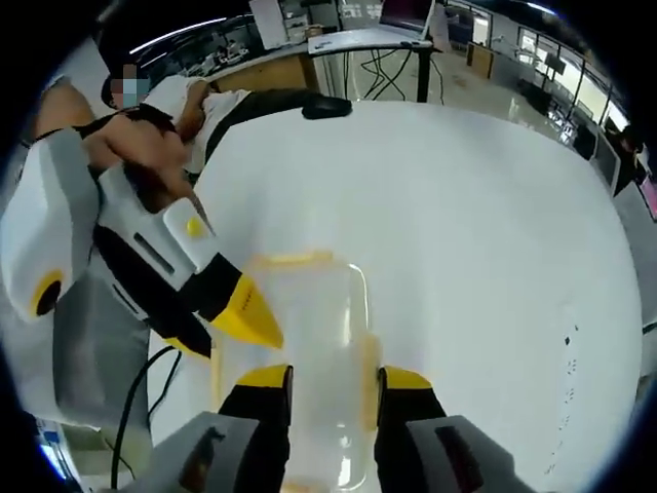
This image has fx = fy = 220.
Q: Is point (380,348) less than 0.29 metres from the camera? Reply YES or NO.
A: YES
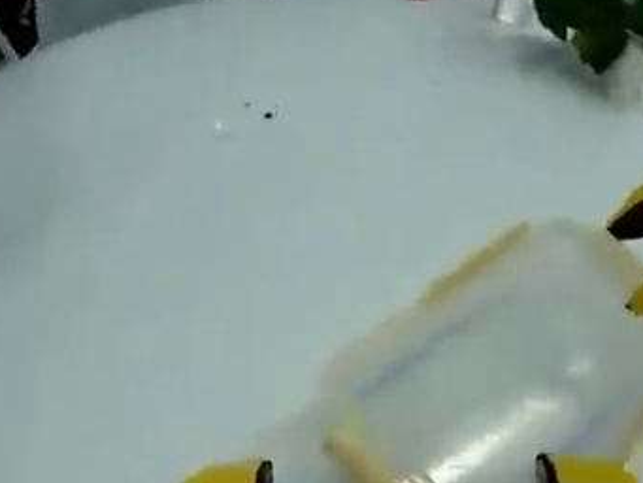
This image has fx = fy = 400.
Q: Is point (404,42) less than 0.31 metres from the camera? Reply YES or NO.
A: NO
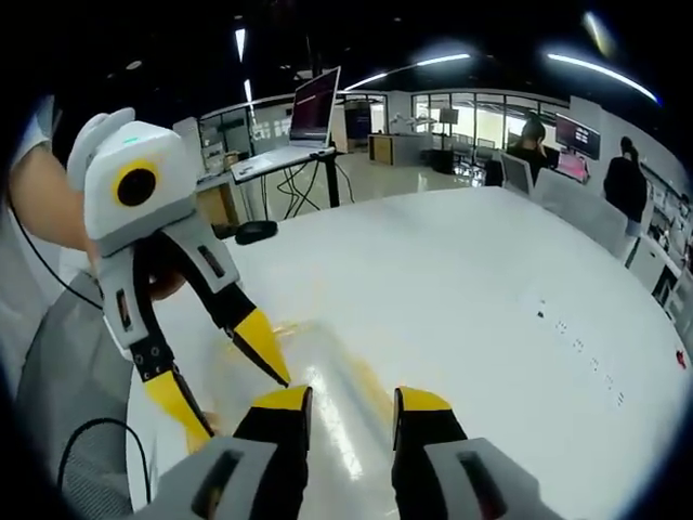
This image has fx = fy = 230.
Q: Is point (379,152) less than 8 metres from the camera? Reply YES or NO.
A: YES
